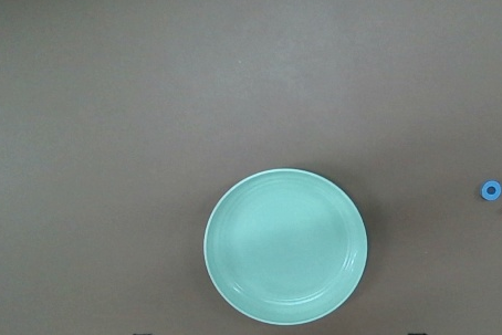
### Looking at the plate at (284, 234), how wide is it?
19.9 centimeters.

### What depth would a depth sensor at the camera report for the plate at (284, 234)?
53.8 centimeters.

